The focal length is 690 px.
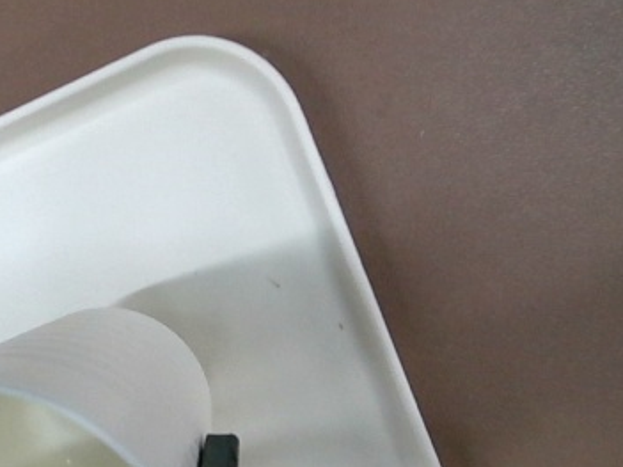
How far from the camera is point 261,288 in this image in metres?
0.20

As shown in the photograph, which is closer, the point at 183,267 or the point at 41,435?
the point at 41,435

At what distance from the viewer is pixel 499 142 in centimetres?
19.7

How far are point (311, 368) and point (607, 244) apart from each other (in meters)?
0.09

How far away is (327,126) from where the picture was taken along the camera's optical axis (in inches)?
7.95

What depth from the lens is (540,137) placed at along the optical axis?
0.643ft

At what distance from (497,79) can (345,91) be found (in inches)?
1.67

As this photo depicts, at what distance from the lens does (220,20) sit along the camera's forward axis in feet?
0.67

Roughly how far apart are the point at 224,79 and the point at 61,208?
66mm

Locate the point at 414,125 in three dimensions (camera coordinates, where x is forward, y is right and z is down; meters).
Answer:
(0.199, 0.029, -0.031)

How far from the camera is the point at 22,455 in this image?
0.581 ft

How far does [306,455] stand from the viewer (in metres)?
0.21

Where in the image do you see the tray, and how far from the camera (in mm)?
(116,182), 207 mm

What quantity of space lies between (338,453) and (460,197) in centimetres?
8.3

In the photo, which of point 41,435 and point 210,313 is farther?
point 210,313

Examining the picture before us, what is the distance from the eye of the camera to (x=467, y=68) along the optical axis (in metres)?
0.20

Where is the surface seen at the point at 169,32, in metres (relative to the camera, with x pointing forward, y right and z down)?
(0.205, -0.043, -0.061)
